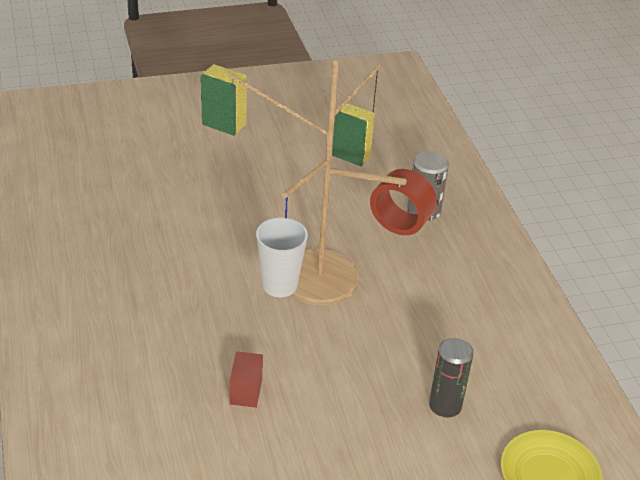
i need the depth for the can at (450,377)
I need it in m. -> 1.68
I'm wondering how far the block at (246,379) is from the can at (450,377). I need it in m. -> 0.31
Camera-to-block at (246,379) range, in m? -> 1.70
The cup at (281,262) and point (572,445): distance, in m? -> 0.53
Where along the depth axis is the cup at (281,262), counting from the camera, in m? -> 1.67
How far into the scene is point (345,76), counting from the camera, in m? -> 2.46
